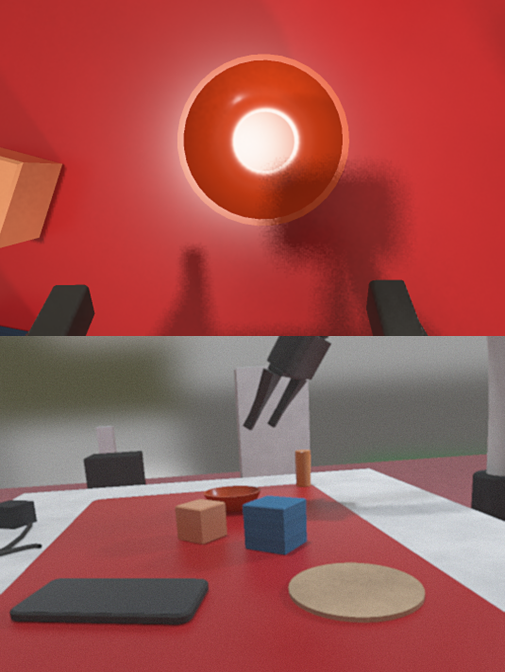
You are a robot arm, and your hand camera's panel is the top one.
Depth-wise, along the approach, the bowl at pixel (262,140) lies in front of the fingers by 12.1cm.
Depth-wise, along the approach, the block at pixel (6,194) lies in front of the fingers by 8.1cm.
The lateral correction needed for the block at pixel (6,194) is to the left.
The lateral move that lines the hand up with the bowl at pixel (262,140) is 0.9cm right.
